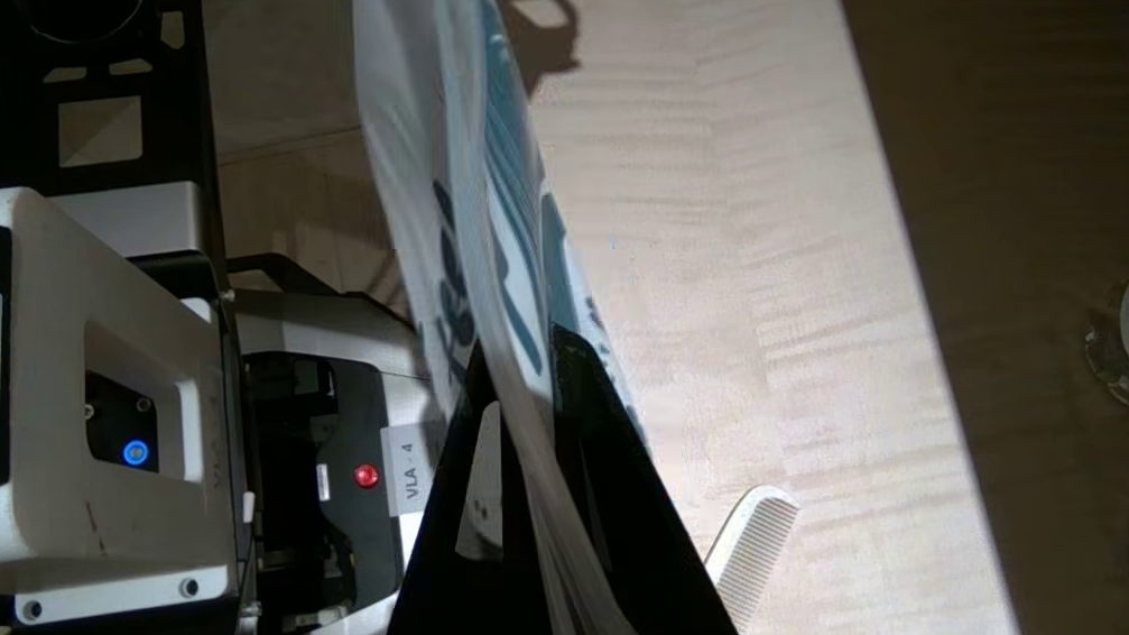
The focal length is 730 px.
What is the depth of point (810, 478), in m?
0.308
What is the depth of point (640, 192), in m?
0.340
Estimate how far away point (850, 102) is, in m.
0.346
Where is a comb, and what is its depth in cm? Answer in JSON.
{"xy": [752, 537], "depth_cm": 30.3}
